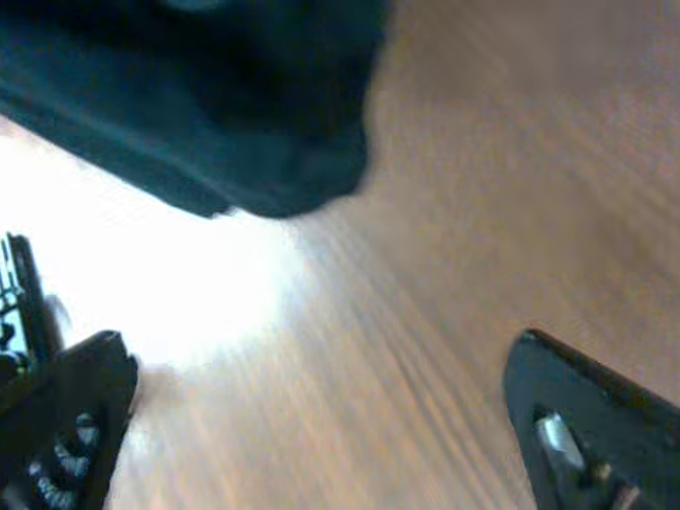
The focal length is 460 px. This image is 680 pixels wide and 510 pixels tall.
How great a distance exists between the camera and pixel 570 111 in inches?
11.83

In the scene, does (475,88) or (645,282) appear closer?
(645,282)

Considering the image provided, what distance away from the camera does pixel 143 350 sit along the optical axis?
17.19 inches

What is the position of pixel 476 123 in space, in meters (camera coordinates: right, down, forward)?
(0.097, -0.093, 0.329)

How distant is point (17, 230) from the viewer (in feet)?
1.99

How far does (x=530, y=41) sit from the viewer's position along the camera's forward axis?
0.32 metres

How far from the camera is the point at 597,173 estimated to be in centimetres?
28.5

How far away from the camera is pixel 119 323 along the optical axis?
462 millimetres

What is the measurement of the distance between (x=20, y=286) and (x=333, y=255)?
1.362ft

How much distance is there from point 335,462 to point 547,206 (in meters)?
0.22

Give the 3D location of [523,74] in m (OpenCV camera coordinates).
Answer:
(0.127, -0.125, 0.321)

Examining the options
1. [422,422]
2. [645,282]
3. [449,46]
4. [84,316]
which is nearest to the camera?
[645,282]

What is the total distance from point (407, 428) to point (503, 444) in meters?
0.06

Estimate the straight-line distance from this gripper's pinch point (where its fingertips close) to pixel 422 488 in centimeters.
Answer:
23.3

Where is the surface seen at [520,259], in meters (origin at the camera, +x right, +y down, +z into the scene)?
(0.114, 0.003, 0.294)

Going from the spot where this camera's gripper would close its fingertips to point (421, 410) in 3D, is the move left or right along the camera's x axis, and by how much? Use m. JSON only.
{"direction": "right", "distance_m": 0.057}

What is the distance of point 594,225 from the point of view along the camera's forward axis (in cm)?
27.9

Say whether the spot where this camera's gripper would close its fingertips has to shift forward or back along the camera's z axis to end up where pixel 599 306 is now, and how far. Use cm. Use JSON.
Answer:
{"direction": "forward", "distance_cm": 17.4}

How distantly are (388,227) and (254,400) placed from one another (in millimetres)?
173

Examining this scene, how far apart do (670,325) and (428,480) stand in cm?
16.5

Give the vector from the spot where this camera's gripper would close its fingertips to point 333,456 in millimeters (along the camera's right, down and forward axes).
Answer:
(-1, 107, 228)

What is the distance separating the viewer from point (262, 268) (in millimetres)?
389

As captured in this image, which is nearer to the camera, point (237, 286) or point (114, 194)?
point (237, 286)

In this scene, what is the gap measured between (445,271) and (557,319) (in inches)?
2.92

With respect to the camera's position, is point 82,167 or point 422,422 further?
point 82,167

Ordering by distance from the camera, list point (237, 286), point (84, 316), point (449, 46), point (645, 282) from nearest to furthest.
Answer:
point (645, 282)
point (449, 46)
point (237, 286)
point (84, 316)

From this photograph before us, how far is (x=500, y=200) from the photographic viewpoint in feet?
1.01
